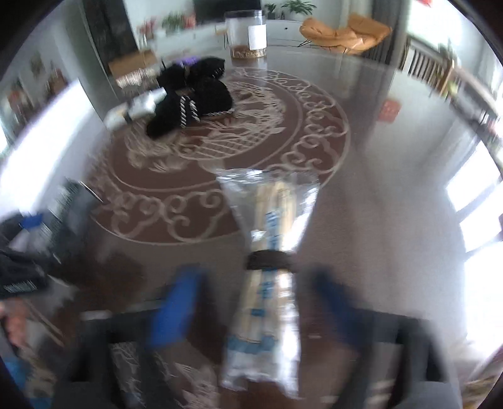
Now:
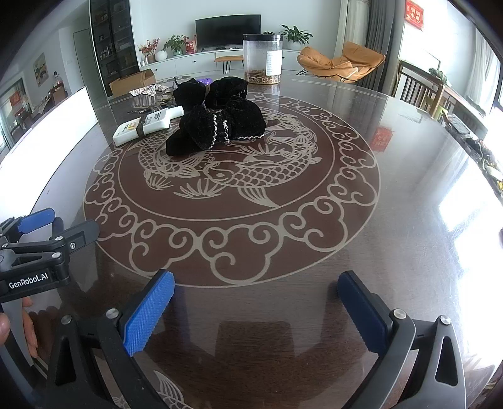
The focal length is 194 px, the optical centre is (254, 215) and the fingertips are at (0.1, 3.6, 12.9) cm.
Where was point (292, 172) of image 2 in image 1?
[251, 143]
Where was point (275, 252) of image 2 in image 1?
[222, 214]
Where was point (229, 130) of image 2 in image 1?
[197, 109]
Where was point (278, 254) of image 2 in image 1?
[224, 216]
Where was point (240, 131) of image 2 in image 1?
[207, 108]
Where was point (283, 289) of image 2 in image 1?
[221, 247]
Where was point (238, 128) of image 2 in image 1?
[205, 106]
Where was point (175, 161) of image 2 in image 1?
[153, 141]
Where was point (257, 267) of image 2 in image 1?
[204, 227]
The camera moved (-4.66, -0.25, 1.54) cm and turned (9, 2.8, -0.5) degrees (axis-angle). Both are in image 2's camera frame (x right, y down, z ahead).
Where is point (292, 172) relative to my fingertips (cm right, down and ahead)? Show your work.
In image 1: (251, 143)
Lens distortion: small
Corrected for the turn = (251, 143) rotated by (-9, -2.8, 0.5) degrees = (242, 176)
Shift in x = 242 - 292 = -50 px
Pixels from centre = 242 - 254 = -12 px
Depth = (focal length * move right - pixels from centre * move ahead) / shift = (194 * (-4.66) - (-12) * 1.54) / (-50) = (-904.04 - (-18.48)) / (-50) = -885.56 / (-50) = 17.7 cm
Right of the camera: about 3.6 cm
Down from the camera: about -4.0 cm
From the fingertips = (right, down, depth) - fingertips = (3.6, -4.0, 17.7) - (0.1, 3.6, 12.9) = (3.5, -7.6, 4.8) cm
Would closing now pinch that exact spot? no
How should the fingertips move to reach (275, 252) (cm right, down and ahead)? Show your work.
In image 1: (222, 214)
Lens distortion: small
Corrected for the turn = (222, 214) rotated by (-9, -2.8, 0.5) degrees = (212, 245)
Shift in x = 212 - 275 = -63 px
Pixels from centre = 212 - 254 = -42 px
Depth = (focal length * move right - pixels from centre * move ahead) / shift = (194 * (-4.66) - (-42) * 1.54) / (-63) = (-904.04 - (-64.68)) / (-63) = -839.36 / (-63) = 13.3 cm
Right of the camera = (x - centre x) * depth / focal length = (275 - 254) * 13.3 / 194 = 1.4 cm
Down from the camera = (y - centre y) * depth / focal length = (252 - 215) * 13.3 / 194 = 2.5 cm
From the fingertips = (right, down, depth) - fingertips = (1.4, 2.5, 13.3) - (0.1, 3.6, 12.9) = (1.3, -1.1, 0.4) cm
Would closing now pinch that exact spot? maybe
